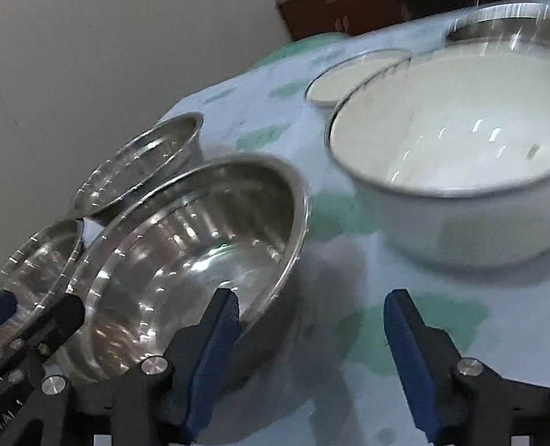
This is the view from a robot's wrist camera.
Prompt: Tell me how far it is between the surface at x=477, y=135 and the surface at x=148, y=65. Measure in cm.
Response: 114.0 cm.

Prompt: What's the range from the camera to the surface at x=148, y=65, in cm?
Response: 107.5 cm.

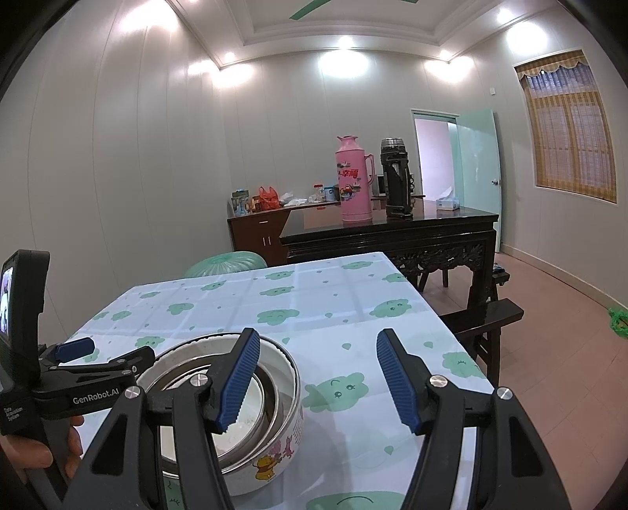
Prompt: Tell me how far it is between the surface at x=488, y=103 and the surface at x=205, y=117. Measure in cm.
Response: 350.6 cm.

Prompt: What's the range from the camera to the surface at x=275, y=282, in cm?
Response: 51.7 cm.

